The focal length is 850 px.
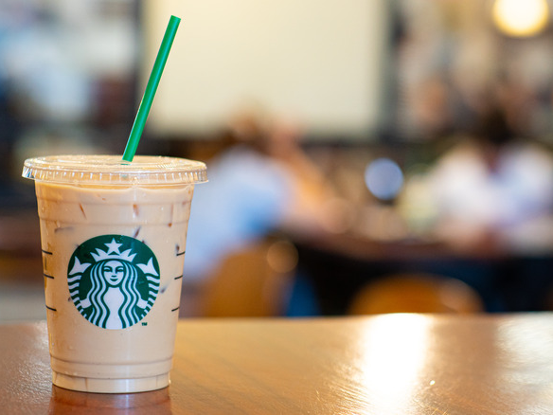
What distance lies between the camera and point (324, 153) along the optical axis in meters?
6.22

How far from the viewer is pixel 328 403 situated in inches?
24.9

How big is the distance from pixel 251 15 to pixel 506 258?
129 inches

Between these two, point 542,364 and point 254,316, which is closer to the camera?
point 542,364

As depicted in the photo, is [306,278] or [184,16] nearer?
[306,278]

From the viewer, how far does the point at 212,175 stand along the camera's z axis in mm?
4045

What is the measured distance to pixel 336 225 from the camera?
14.4 ft

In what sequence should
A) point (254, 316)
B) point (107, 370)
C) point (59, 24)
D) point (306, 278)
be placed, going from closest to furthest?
1. point (107, 370)
2. point (254, 316)
3. point (306, 278)
4. point (59, 24)

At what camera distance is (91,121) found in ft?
19.1

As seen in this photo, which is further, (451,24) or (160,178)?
(451,24)

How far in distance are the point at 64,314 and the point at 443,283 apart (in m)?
2.26

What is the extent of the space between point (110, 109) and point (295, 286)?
2.39 metres

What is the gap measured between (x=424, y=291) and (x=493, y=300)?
1.61 meters

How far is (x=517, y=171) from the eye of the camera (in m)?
5.21

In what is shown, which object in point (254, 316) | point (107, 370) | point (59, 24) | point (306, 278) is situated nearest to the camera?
point (107, 370)

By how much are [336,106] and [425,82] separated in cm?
72

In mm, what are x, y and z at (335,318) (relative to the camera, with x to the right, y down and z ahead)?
(70, 132, 1010)

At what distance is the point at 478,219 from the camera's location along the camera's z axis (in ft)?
15.5

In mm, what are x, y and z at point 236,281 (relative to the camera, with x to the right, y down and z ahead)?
(-129, 239, 2739)

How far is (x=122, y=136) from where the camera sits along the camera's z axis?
589 centimetres

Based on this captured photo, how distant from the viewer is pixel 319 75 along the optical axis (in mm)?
6264

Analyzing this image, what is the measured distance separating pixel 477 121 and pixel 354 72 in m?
1.03

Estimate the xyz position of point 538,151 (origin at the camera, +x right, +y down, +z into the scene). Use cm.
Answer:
(196, -42, 636)
